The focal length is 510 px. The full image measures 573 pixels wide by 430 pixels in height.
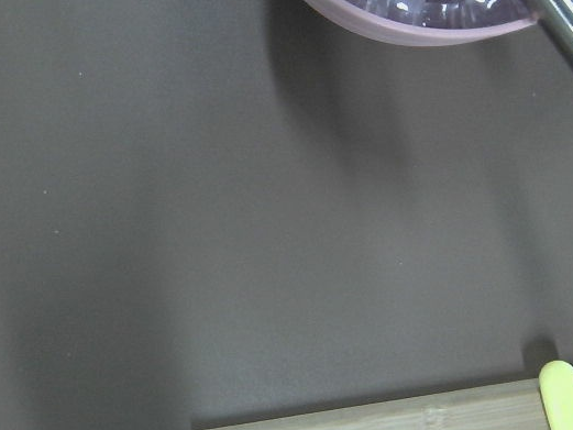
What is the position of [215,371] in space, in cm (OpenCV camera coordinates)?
(-4.4, 9.6, 31.2)

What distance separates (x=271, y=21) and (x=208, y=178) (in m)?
0.104

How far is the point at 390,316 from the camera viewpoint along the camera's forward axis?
1.033 feet

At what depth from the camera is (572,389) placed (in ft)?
0.985

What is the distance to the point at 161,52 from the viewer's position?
1.009 ft

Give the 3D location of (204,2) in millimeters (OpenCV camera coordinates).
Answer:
(-50, -130, 308)

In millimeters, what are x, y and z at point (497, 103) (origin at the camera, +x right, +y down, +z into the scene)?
(130, -68, 315)

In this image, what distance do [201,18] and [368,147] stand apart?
12.9 centimetres

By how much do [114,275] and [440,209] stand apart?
0.204 metres

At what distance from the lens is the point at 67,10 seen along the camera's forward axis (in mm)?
305

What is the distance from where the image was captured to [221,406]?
1.024ft

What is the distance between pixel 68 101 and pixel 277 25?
0.445 feet

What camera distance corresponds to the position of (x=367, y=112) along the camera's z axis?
0.312 meters

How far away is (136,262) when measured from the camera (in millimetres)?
309

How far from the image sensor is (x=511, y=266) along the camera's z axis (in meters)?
0.317

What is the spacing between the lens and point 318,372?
12.36 inches

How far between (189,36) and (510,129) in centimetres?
20.5

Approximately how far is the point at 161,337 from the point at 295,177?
0.419ft
